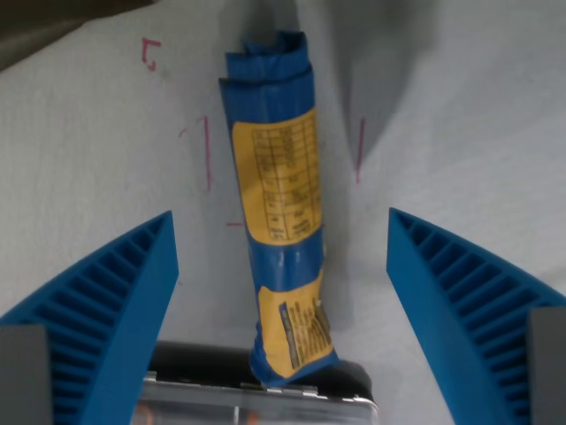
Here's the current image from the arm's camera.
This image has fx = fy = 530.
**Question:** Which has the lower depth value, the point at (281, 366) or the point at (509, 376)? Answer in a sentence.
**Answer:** Between the point at (281, 366) and the point at (509, 376), the one that comes first in depth is the point at (509, 376).

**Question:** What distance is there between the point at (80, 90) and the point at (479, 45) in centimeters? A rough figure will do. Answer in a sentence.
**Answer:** The point at (80, 90) and the point at (479, 45) are 16 centimetres apart.

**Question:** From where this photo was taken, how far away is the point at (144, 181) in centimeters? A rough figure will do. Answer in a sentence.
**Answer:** From where the picture was taken, the point at (144, 181) is about 23 centimetres away.

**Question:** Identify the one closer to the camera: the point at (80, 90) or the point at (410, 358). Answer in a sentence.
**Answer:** Depth-wise, of the point at (80, 90) and the point at (410, 358), the nearer is the point at (80, 90).

